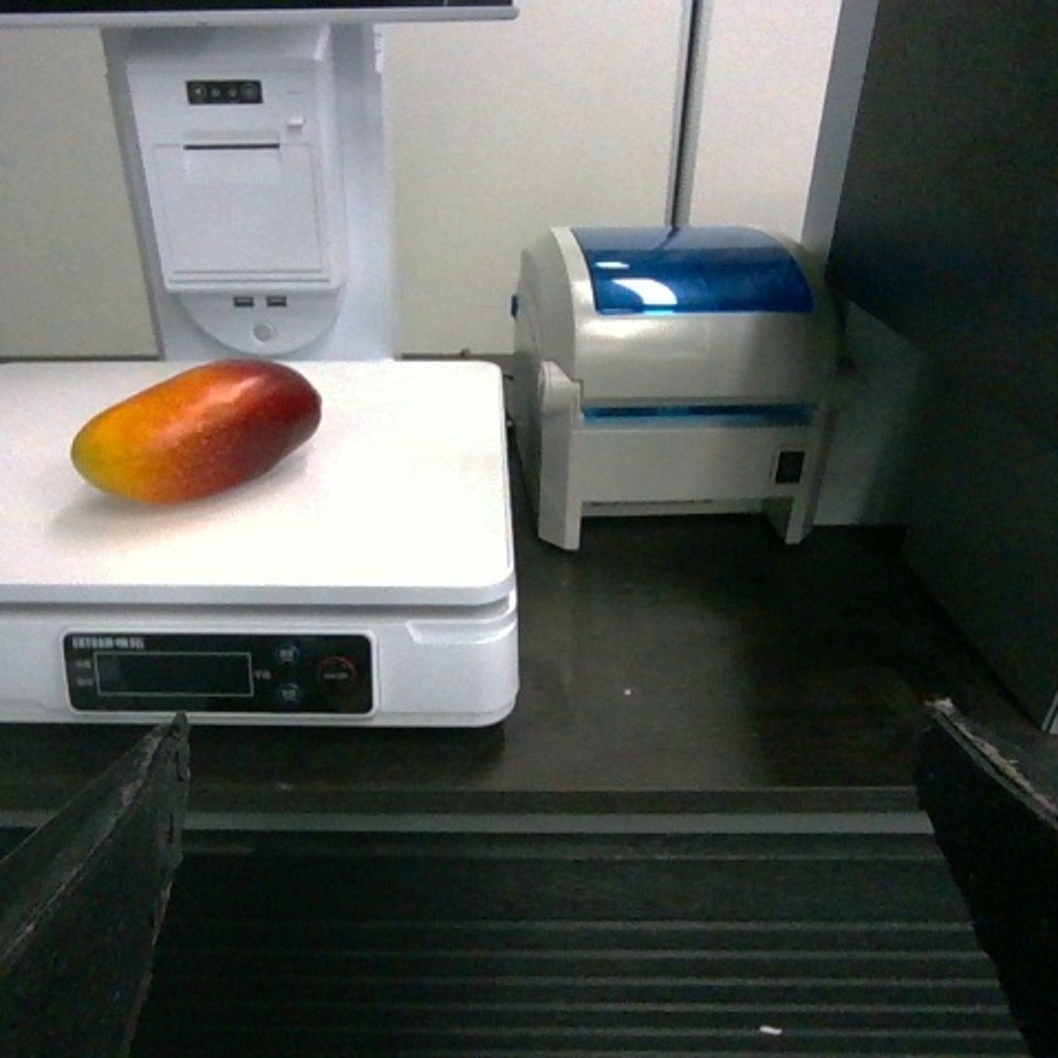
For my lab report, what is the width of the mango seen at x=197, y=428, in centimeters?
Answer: 5.6 centimeters.
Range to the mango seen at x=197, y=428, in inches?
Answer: 15.8 inches.
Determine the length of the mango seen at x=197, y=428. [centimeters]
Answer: 11.3 centimeters.
